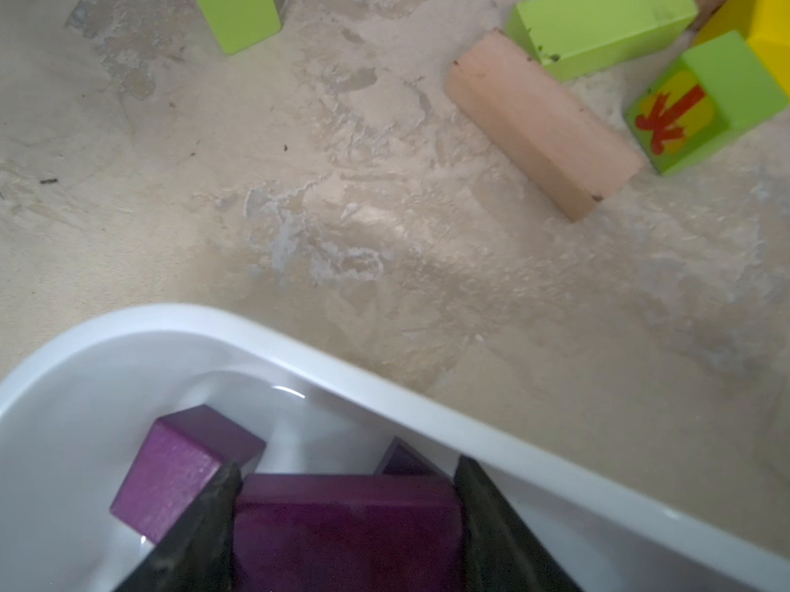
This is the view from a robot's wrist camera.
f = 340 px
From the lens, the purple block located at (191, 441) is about 101 millimetres away.
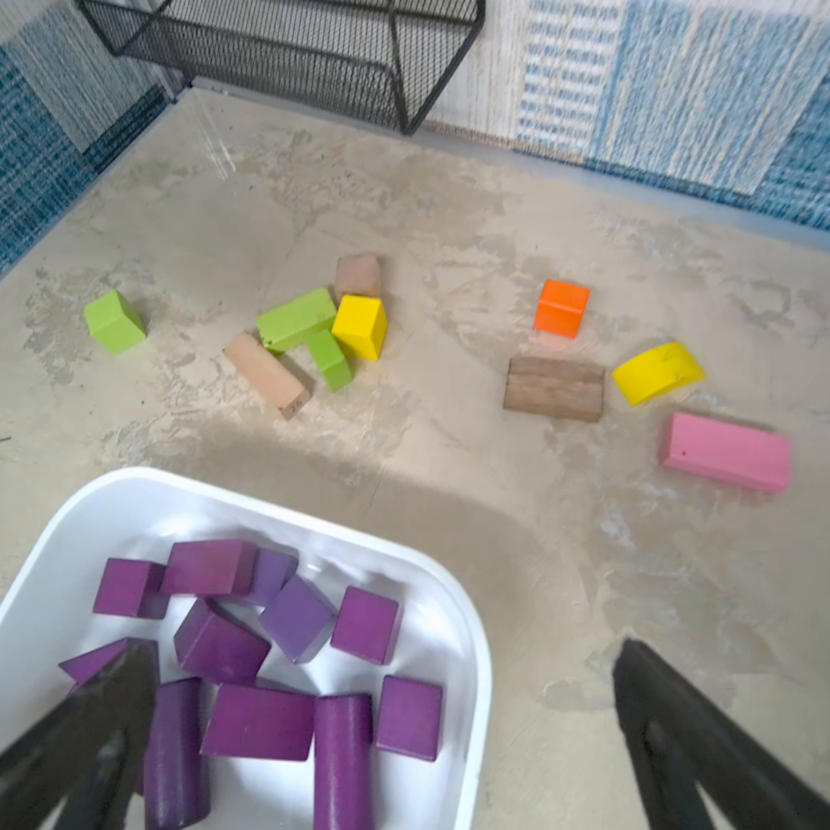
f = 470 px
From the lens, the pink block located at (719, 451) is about 267 millimetres away.
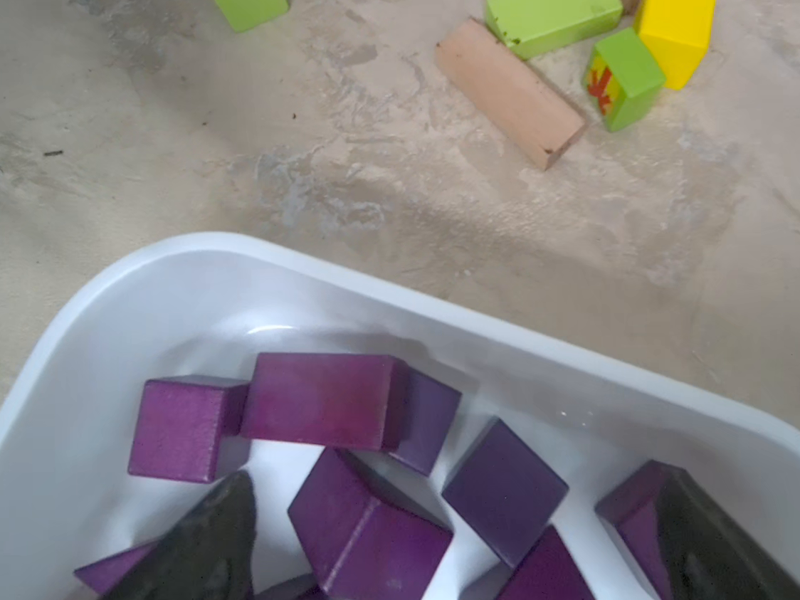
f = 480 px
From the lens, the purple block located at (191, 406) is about 169 millimetres away.
